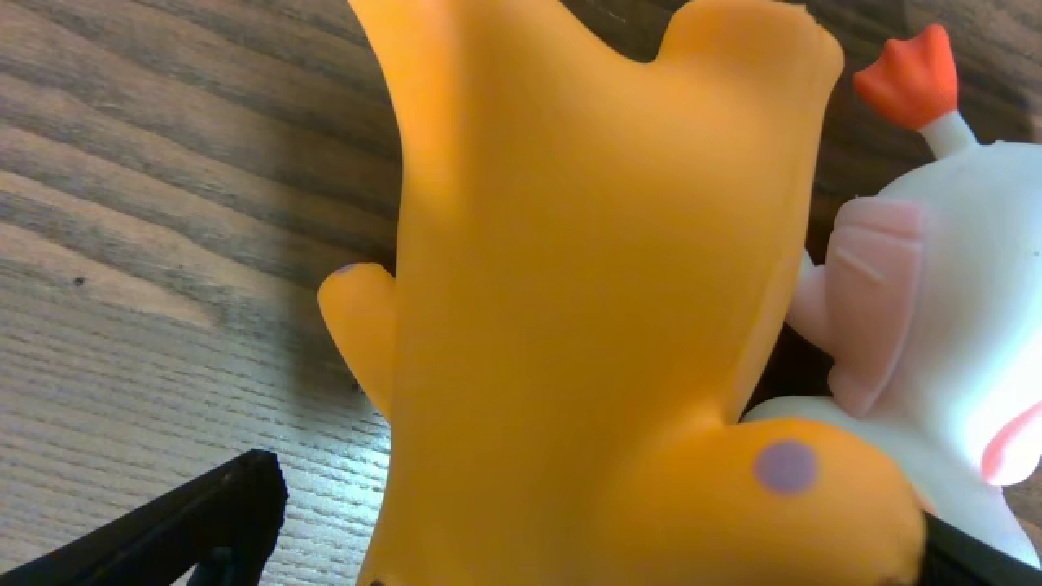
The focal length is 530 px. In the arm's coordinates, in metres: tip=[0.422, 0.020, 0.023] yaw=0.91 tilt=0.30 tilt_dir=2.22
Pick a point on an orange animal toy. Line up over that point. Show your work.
Orange animal toy: pixel (556, 350)
Going straight down, the gripper lands at: (519, 481)
Error right in the image ≈ 0.003 m
Error up in the image ≈ 0.029 m
Image right, in the arm's axes = (cos(yaw), sin(yaw)) = (cos(0.91), sin(0.91)) = (0.614, 0.790)
Image up, in the arm's axes = (-sin(yaw), cos(yaw)) = (-0.790, 0.614)
Move = error right × image right + error up × image up = 0.003 × (0.614, 0.790) + 0.029 × (-0.790, 0.614) = (-0.021, 0.020) m
New position = tip + move = (0.422, 0.020) + (-0.021, 0.020) = (0.401, 0.040) m
Distance to move = √((-0.021)² + 0.020²) = 0.029 m
Lined up before moving (within 0.02 m)? 0.029 ≥ 0.02, so no
